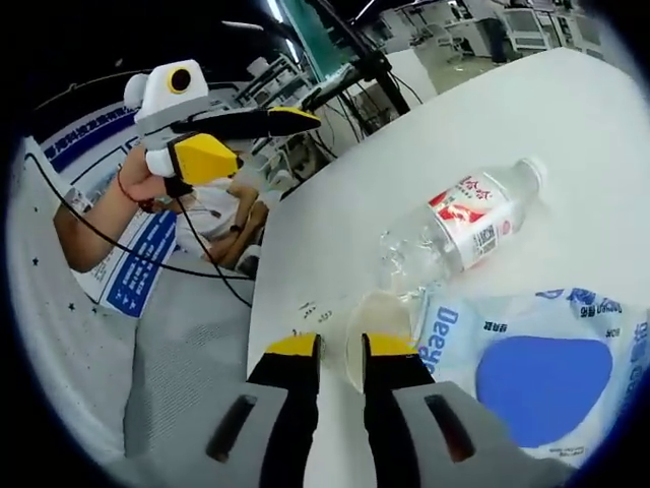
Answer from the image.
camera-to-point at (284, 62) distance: 3.13 metres
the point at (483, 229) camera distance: 0.11 metres
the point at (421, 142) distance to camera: 0.29 metres
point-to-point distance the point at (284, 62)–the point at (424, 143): 4.55 metres
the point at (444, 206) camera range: 0.13 metres
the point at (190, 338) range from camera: 0.23 metres
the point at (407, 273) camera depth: 0.14 metres
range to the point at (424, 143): 0.28 metres
